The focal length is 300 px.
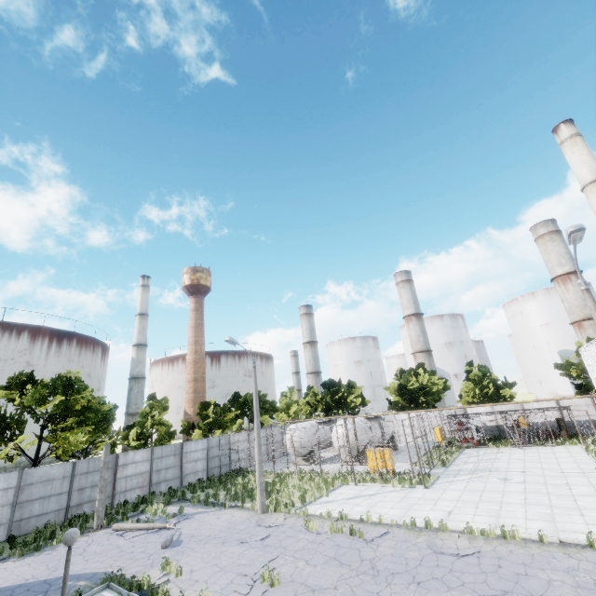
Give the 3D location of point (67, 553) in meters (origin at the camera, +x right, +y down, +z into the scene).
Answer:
(-5.03, 5.58, 6.51)

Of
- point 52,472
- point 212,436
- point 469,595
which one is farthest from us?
point 212,436

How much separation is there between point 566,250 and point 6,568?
96.8 m

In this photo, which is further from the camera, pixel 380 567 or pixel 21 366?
pixel 21 366

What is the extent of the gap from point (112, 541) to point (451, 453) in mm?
25936

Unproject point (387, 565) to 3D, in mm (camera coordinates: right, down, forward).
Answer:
(3159, 9413, 10477)

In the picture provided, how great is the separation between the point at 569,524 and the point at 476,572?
18.7ft

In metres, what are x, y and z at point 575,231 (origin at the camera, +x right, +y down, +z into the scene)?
(9.42, -2.26, 10.13)

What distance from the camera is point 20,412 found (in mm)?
22016

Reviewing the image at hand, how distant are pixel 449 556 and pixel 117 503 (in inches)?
892

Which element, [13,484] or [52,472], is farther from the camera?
[52,472]

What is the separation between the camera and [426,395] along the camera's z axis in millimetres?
41250

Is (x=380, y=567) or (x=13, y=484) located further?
(x=13, y=484)

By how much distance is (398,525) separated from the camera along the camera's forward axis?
13.7 metres

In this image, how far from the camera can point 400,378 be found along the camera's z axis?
145 ft

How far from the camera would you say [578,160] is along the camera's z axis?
32.6m

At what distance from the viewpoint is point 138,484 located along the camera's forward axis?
24.1 metres

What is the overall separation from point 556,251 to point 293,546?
8592 centimetres

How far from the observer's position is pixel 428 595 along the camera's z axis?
8672 mm

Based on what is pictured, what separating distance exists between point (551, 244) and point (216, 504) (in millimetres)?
86943

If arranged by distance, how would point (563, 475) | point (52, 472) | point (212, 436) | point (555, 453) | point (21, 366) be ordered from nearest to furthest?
1. point (563, 475)
2. point (52, 472)
3. point (555, 453)
4. point (212, 436)
5. point (21, 366)

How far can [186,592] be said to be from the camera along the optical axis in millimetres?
10219

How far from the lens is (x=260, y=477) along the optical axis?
59.1 feet
